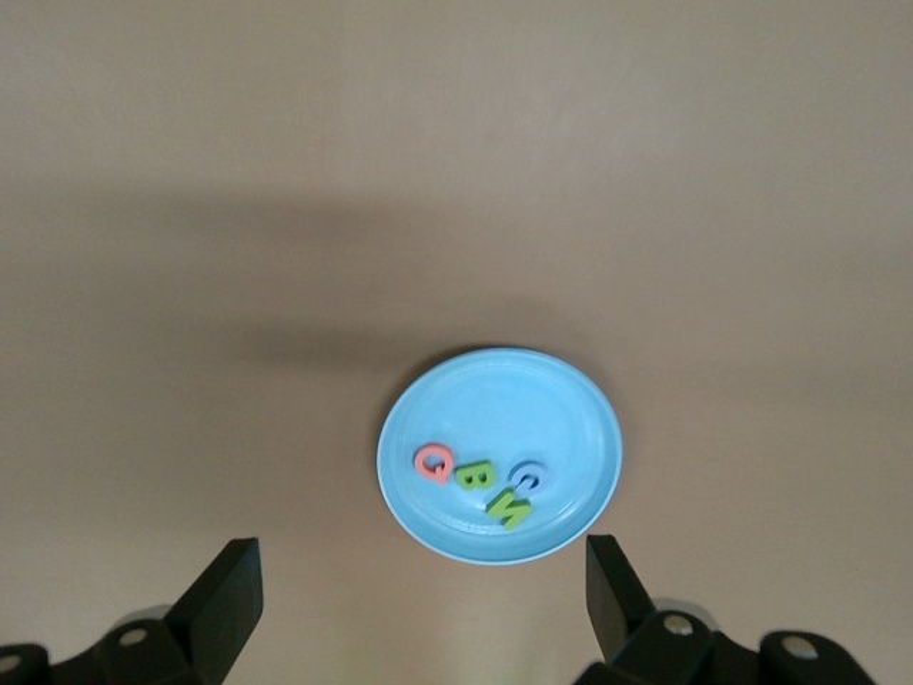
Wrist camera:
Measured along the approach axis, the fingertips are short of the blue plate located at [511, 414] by 289 millimeters.
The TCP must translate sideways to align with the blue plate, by 56 millimeters to the right.
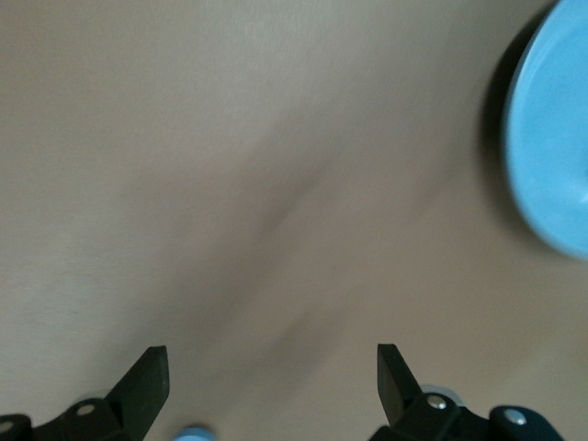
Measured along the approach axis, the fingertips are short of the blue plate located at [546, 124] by 91 millimeters.
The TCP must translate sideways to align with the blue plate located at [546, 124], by 184 millimeters to the right.
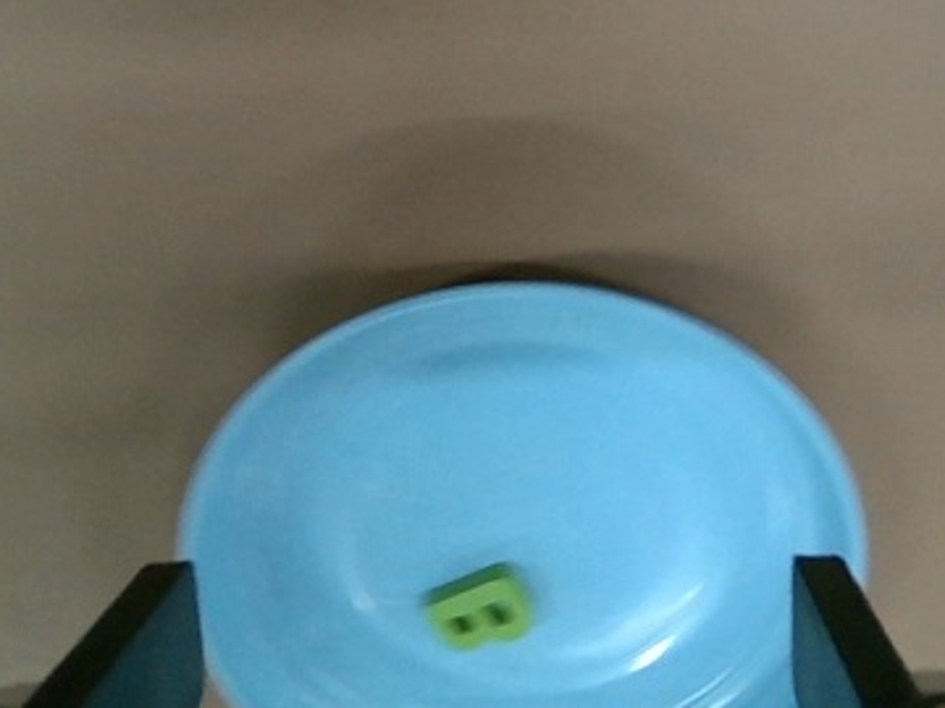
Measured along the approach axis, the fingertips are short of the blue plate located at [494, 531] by 143 millimeters.
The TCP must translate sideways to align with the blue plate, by 9 millimeters to the left.
